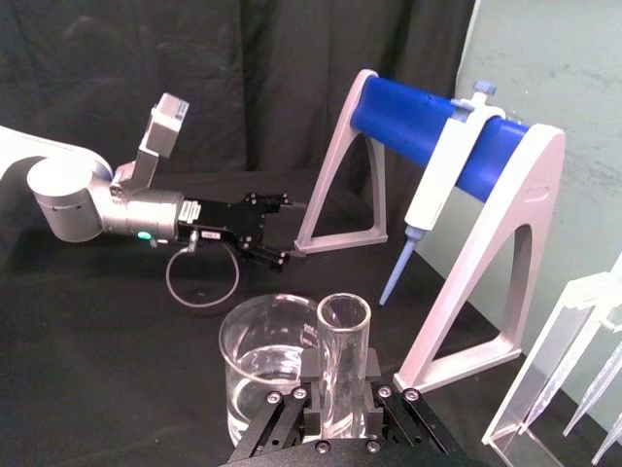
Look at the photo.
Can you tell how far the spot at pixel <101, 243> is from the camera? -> 58.0 cm
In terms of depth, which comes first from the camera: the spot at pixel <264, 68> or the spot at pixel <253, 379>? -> The spot at pixel <253, 379>
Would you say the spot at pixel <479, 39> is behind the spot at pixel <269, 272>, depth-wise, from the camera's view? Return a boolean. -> True
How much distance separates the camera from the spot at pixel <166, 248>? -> 58.4 cm
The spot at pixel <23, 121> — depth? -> 72.9 cm
